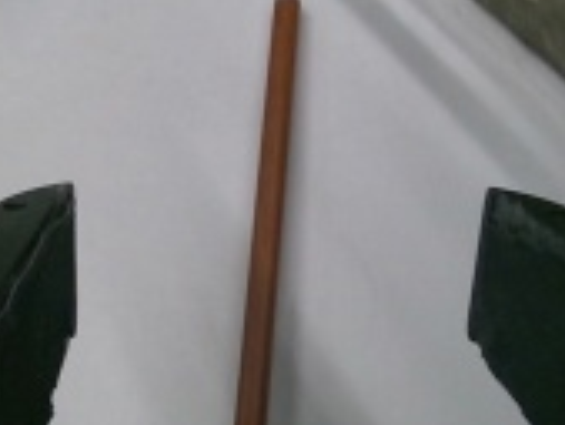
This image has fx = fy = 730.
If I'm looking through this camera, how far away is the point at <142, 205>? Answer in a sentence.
I'd estimate 7.2 in.
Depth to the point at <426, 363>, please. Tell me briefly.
Close to 6.4 in.
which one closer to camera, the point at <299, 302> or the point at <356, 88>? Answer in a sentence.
It's the point at <299, 302>.
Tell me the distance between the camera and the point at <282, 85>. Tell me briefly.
Estimated at 7.6 in.
